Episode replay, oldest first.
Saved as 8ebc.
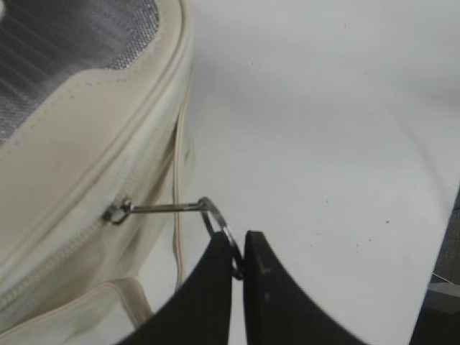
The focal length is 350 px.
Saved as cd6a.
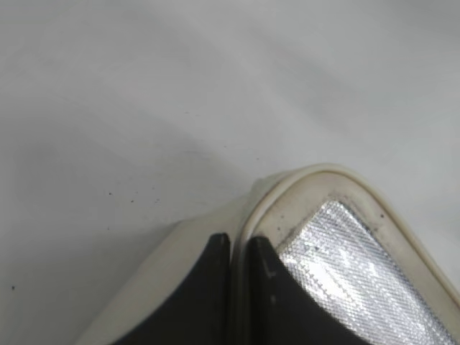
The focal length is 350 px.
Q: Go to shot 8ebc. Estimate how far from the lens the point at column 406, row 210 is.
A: The point at column 406, row 210 is at a depth of 222 mm.
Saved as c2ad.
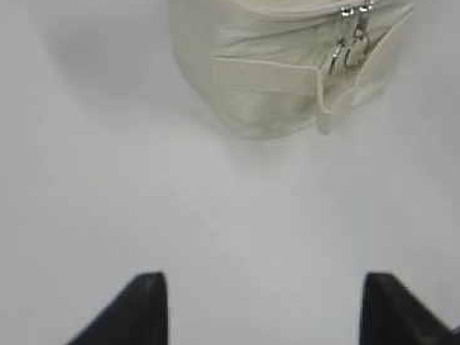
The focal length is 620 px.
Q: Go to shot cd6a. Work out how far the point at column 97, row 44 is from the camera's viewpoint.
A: The distance between the lens and the point at column 97, row 44 is 233 mm.
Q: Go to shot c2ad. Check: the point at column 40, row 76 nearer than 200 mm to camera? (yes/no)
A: no
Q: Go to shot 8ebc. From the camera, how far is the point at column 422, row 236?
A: The camera depth at the point at column 422, row 236 is 215 mm.
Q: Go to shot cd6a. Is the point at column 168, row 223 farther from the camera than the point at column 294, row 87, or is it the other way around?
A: Of the point at column 168, row 223 and the point at column 294, row 87, the more distant from the viewpoint is the point at column 294, row 87.
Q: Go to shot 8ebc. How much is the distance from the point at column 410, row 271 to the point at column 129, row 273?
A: The point at column 129, row 273 lies at a distance from the point at column 410, row 271 of about 163 mm.
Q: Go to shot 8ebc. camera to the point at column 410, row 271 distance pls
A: From where the picture was taken, the point at column 410, row 271 is about 205 mm away.
